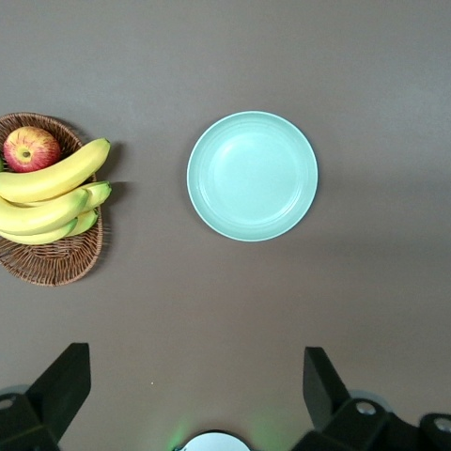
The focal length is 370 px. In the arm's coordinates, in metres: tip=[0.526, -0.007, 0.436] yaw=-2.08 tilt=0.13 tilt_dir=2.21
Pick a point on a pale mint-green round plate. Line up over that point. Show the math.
Pale mint-green round plate: at (253, 163)
Where the gripper would land: (228, 211)
Gap right in the image: about 0.040 m
Gap up in the image: about 0.075 m
Image right, in the arm's axes = (cos(yaw), sin(yaw)) = (cos(-2.08), sin(-2.08)) = (-0.487, -0.873)
Image up, in the arm's axes = (-sin(yaw), cos(yaw)) = (0.873, -0.487)
Move = gap right * image right + gap up * image up = 0.040 * (-0.487, -0.873) + 0.075 * (0.873, -0.487) = (0.046, -0.071) m
New position = tip + move = (0.526, -0.007) + (0.046, -0.071) = (0.572, -0.078) m
Length of the move = sqrt(0.046^2 + (-0.071)^2) = 0.085 m
Lined up to begin with (within 0.02 m)? 0.085 >= 0.02, so no
